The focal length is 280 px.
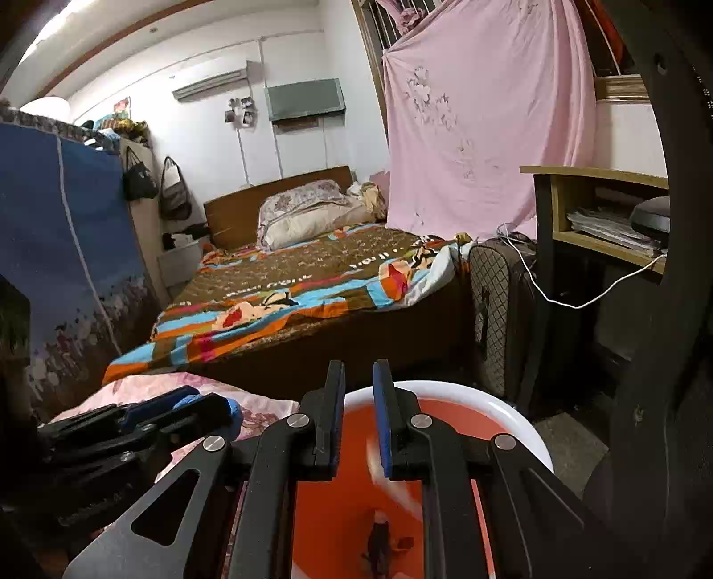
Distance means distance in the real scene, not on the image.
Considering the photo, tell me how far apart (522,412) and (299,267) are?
1.119 m

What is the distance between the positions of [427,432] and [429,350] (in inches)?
30.13

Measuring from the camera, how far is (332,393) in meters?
0.093

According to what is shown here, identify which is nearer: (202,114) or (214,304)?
(214,304)

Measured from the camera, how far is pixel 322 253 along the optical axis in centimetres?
148.9

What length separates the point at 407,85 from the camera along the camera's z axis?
4.008 ft

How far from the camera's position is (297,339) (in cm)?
66.7

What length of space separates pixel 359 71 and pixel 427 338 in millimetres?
2138

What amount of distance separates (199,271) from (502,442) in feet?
6.619

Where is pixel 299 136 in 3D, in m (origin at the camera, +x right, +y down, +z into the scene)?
(-0.519, -1.544, 2.280)

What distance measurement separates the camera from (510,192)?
861 mm

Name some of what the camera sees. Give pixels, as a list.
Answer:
- pale blurred scrap [376,470]

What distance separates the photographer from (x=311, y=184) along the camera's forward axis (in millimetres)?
2106

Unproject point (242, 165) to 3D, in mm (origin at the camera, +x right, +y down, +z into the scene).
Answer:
(-1042, -1245, 2222)

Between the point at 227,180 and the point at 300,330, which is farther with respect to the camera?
the point at 227,180

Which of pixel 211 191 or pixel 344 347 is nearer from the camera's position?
pixel 344 347

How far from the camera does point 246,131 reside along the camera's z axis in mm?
2119

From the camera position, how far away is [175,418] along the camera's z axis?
10.0 cm
